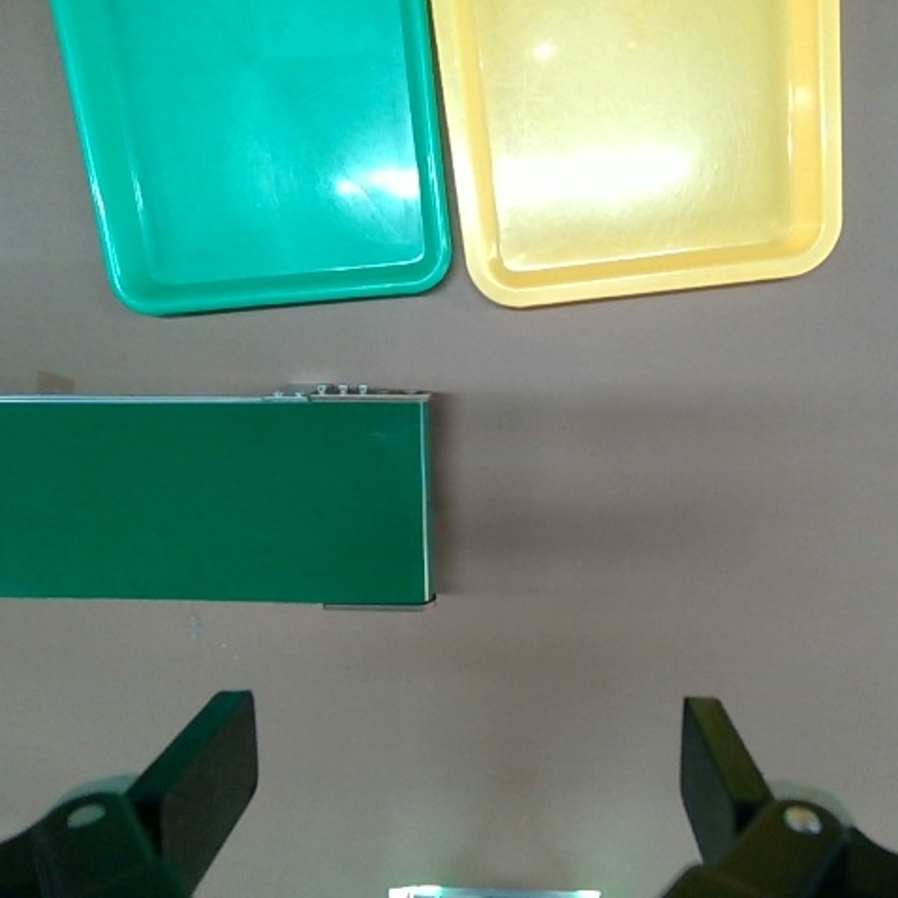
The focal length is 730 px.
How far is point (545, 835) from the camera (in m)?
0.658
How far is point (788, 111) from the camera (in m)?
0.509
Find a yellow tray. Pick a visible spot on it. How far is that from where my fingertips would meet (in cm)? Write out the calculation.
Where the fingertips would meet: at (475, 714), depth ≈ 16.4 cm
Yellow tray: at (645, 141), depth ≈ 51.8 cm
Forward = object depth - fingertip depth = 51.8 - 16.4 = 35.4 cm
Right of the fingertips ≈ 9.8 cm
Down from the fingertips ≈ -28.0 cm
Total distance = sqrt(forward^2 + right^2 + down^2) = sqrt(35.4^2 + 9.8^2 + (-28.0)^2) = 46.2 cm
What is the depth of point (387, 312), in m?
0.552
